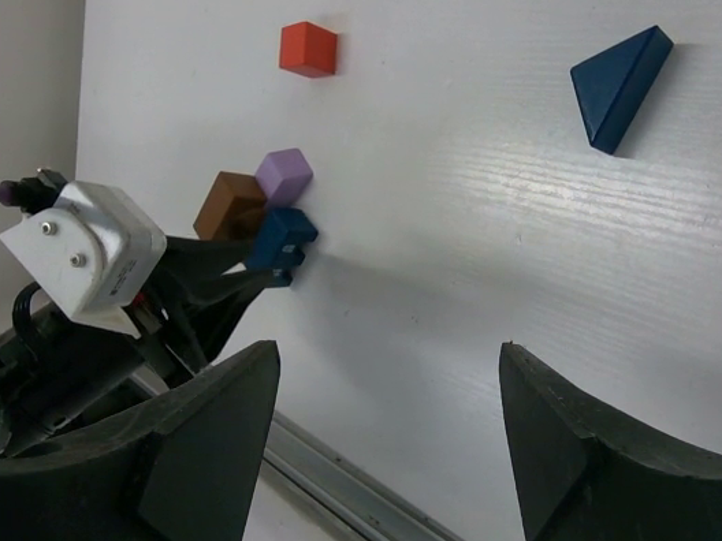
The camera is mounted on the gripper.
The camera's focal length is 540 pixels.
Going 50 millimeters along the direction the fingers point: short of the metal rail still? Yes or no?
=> no
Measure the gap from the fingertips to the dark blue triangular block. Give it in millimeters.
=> About 176 millimeters.
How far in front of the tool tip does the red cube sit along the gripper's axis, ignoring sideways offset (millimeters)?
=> About 289 millimeters.
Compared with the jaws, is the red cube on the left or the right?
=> The answer is left.
